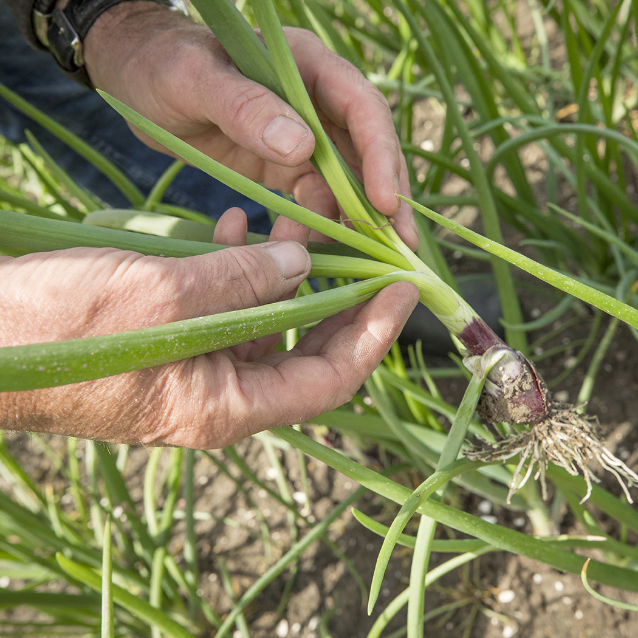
Out of the point at [57, 327] and the watch buckle, the one further from the camera is the watch buckle.
From the camera's viewpoint, the closer of the point at [154, 420] and the point at [67, 15] is the point at [154, 420].
The point at [192, 80] has a depth from the camera of 23.4 centimeters.
The direct distance between the point at [67, 15] and the watch buckle seen at [67, 39] works out to 1.0 centimeters.
